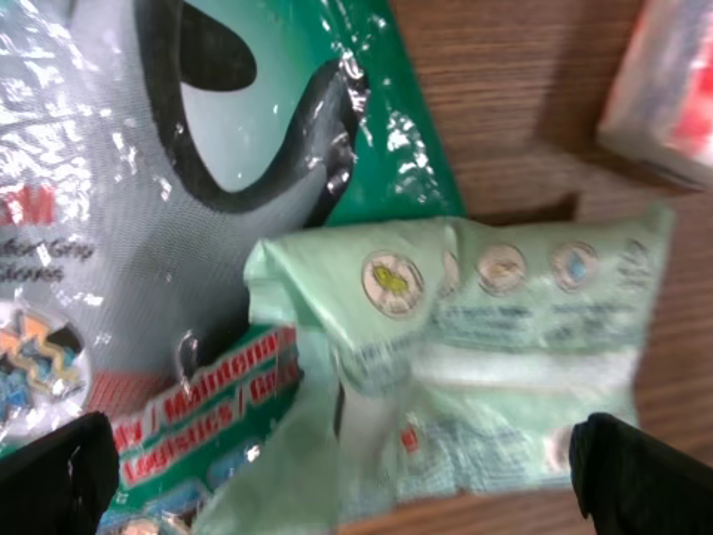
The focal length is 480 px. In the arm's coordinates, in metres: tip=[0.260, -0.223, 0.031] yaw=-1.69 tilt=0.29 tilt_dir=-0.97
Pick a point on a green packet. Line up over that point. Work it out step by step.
Green packet: at (483, 320)
Spot straight below the gripper: (339, 419)
Gap right in the image ≈ 0.033 m
Gap up in the image ≈ 0.018 m
Image right, in the arm's axes = (cos(yaw), sin(yaw)) = (cos(-1.69), sin(-1.69)) = (-0.119, -0.993)
Image up, in the arm's axes = (-sin(yaw), cos(yaw)) = (0.993, -0.119)
Move = gap right * image right + gap up * image up = 0.033 * (-0.119, -0.993) + 0.018 * (0.993, -0.119) = (0.014, -0.035) m
New position = tip + move = (0.260, -0.223) + (0.014, -0.035) = (0.274, -0.258) m
Length of the move = sqrt(0.014^2 + (-0.035)^2) = 0.038 m
Lined up to begin with (within 0.02 m)? 0.038 >= 0.02, so no
